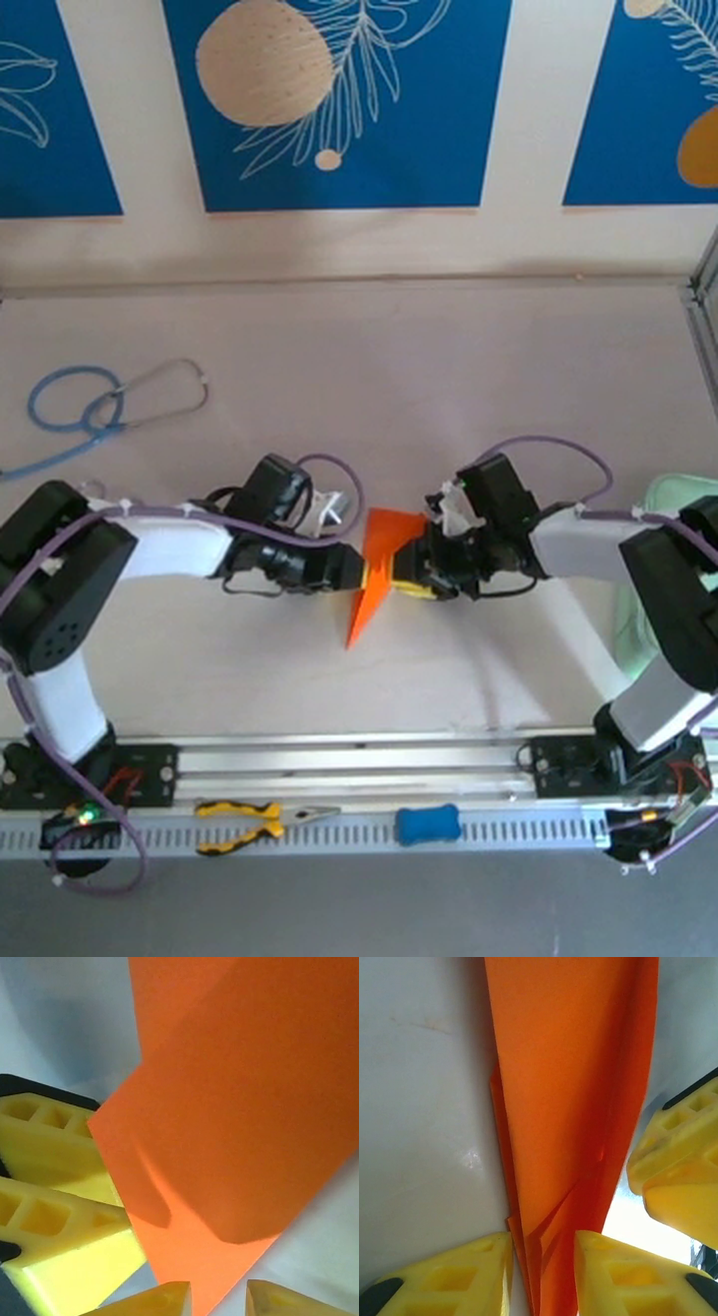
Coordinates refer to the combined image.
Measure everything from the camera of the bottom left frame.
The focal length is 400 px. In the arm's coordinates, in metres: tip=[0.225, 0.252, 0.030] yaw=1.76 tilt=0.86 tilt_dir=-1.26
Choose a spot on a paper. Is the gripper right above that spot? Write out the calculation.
Paper: pixel (297, 1086)
Spot straight below the gripper: (278, 1258)
Offset right in the image ≈ 0.002 m
Offset up in the image ≈ 0.049 m
Image right, in the arm's axes = (cos(yaw), sin(yaw)) = (cos(1.76), sin(1.76)) = (-0.188, 0.982)
Image up, in the arm's axes = (-sin(yaw), cos(yaw)) = (-0.982, -0.188)
Move = offset right × image right + offset up × image up = 0.002 × (-0.188, 0.982) + 0.049 × (-0.982, -0.188) = (-0.048, -0.007) m
Target = tip + move = (0.225, 0.252) + (-0.048, -0.007) = (0.177, 0.245) m
Distance to move = √((-0.048)² + (-0.007)²) = 0.049 m
Lined up (within 0.02 m)? 0.049 ≥ 0.02, so no
